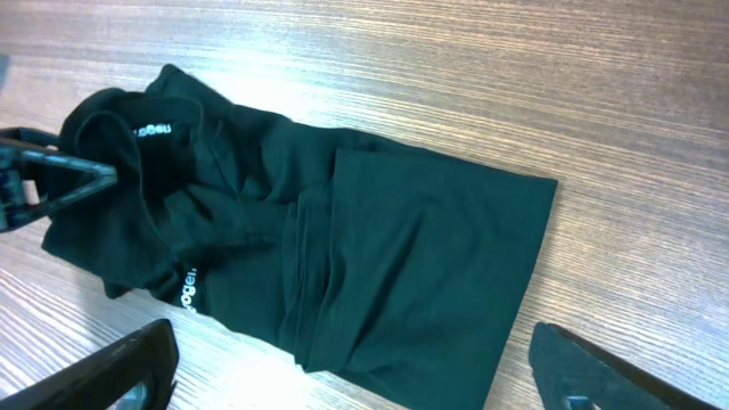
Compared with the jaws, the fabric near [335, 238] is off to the left.
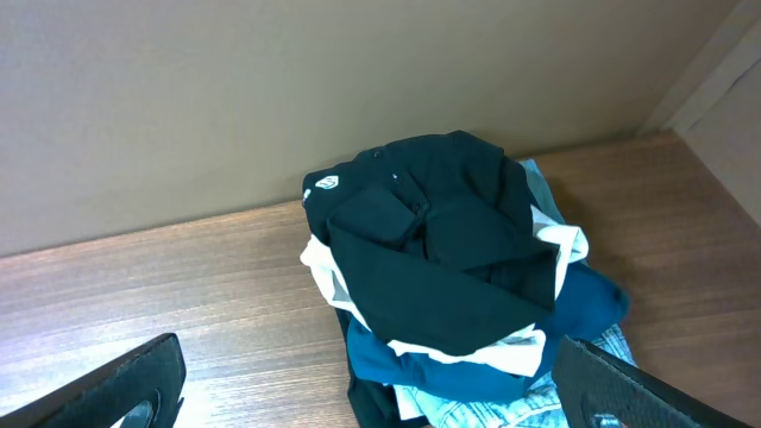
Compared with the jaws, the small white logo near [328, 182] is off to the left.
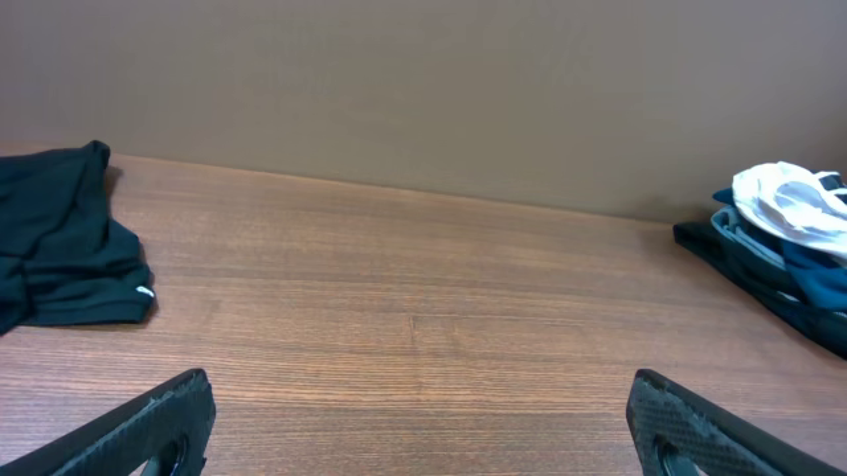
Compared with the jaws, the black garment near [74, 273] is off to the left.
